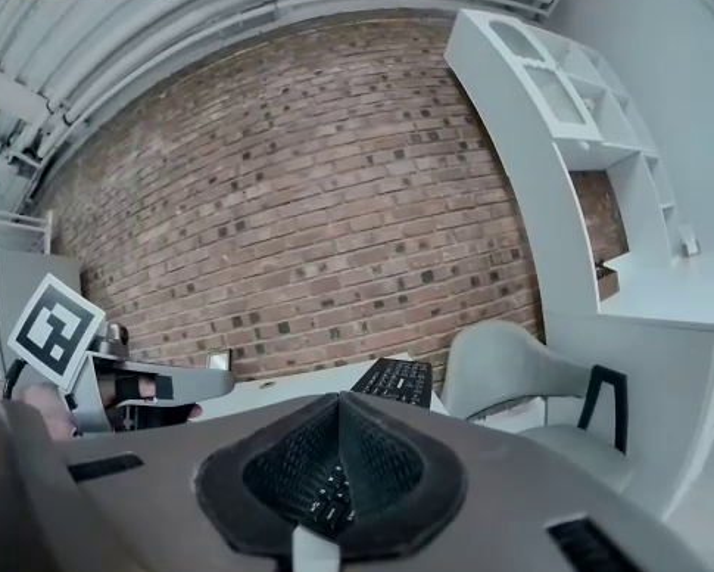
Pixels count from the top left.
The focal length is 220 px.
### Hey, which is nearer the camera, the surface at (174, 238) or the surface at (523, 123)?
the surface at (523, 123)

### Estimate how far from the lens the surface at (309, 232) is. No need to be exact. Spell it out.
seventy-eight centimetres

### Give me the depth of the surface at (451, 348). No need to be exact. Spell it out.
sixty-nine centimetres

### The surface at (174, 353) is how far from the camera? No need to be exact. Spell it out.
seventy-eight centimetres

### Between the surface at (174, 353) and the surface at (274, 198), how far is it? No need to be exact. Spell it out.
eighty centimetres

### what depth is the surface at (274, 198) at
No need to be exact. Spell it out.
seventy-eight centimetres

